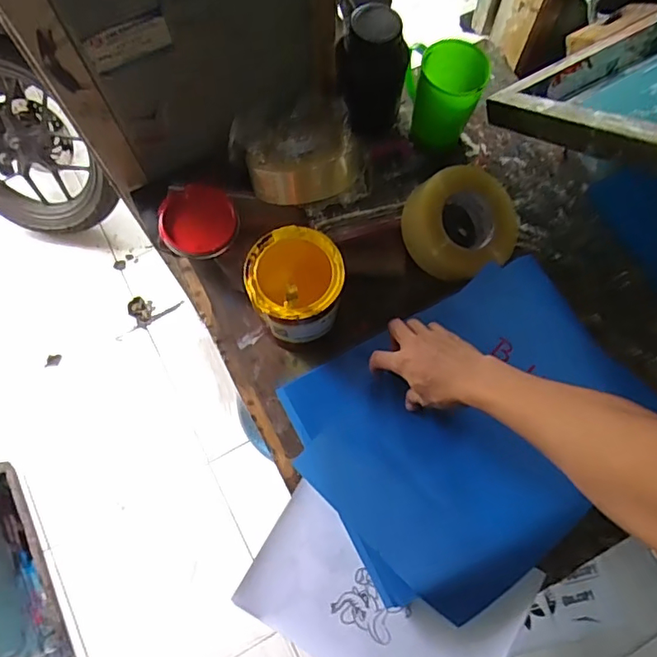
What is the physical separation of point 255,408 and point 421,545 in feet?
0.851

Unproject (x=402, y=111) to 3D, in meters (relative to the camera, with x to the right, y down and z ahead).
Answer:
(0.112, -0.329, 0.812)

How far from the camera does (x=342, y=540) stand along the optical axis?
2.089 ft

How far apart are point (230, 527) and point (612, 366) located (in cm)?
93.7

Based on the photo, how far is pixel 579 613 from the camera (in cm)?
118.2

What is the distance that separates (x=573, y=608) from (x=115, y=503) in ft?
3.467

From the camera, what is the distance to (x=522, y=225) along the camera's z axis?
0.769 metres

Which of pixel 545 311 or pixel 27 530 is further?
pixel 27 530

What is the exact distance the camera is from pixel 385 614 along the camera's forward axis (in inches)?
24.34

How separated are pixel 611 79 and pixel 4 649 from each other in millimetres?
1447

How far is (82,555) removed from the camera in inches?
47.91

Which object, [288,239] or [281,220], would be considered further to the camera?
[281,220]

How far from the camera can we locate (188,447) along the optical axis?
1.300 metres

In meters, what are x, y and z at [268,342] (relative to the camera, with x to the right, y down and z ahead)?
(-0.080, 0.018, 0.718)

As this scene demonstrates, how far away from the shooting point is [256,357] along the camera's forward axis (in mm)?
707

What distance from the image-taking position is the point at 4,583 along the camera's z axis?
1.122m

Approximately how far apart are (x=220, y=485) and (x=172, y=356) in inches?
13.62

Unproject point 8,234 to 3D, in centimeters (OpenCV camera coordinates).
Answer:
(-93.0, -27.2, 156.4)

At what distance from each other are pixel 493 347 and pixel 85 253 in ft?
4.018

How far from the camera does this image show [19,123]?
50.37 inches

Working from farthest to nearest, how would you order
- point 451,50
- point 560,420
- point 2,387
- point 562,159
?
point 2,387 → point 562,159 → point 451,50 → point 560,420

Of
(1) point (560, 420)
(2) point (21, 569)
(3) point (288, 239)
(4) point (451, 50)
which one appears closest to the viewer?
(1) point (560, 420)

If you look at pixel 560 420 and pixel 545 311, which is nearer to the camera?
pixel 560 420
